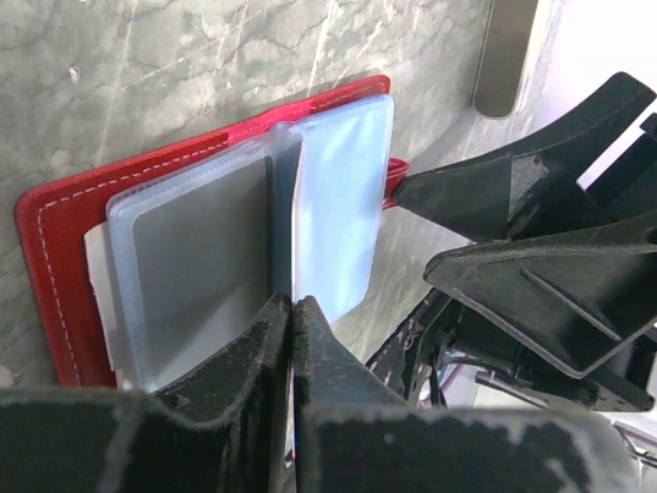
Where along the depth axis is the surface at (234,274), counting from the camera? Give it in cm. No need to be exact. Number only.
16
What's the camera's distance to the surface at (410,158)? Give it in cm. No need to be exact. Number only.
28
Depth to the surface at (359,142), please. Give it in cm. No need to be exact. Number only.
20
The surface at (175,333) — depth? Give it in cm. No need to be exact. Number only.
15
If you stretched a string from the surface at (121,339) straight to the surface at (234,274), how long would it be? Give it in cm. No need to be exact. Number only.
4
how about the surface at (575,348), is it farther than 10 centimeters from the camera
Yes
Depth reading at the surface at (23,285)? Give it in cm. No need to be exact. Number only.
11
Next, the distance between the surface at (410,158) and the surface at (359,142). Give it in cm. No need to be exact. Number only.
9
